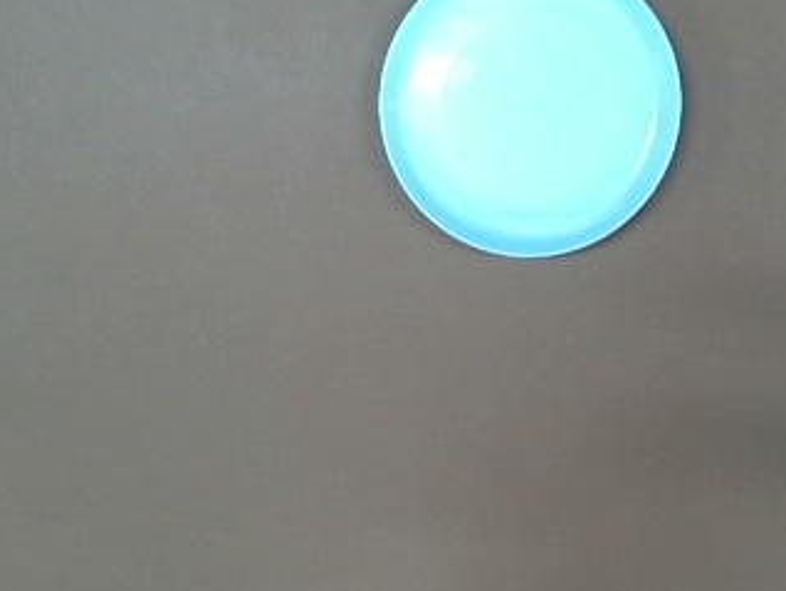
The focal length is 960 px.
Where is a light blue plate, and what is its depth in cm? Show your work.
Pixel: (532, 87)
Endpoints: (381, 103), (680, 103)
Size in the image = 680 − 381 = 299 px
True size ≈ 18.4 cm
Distance = focal length × true size / size in the image = 960 × 18.4 / 299 = 59.1 cm
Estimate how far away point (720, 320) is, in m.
0.623
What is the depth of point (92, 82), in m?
0.614
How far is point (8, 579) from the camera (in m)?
0.679
